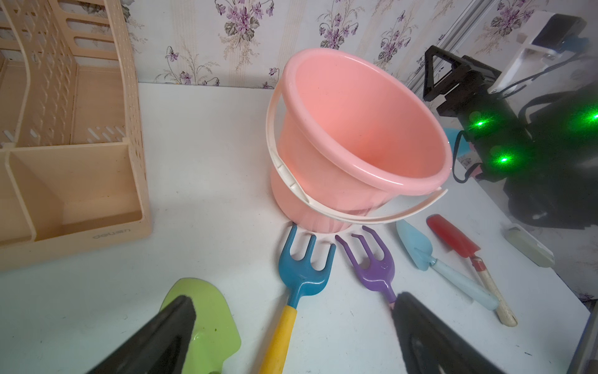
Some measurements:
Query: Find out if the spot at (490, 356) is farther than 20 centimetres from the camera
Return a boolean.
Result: True
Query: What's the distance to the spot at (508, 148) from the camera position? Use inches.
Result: The depth is 10.8 inches.
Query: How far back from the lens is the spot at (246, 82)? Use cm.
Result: It's about 50.2 centimetres away.
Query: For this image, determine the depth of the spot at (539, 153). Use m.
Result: The camera is 0.256 metres from the spot at (539, 153).
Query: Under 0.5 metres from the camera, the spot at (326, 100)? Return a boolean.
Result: True
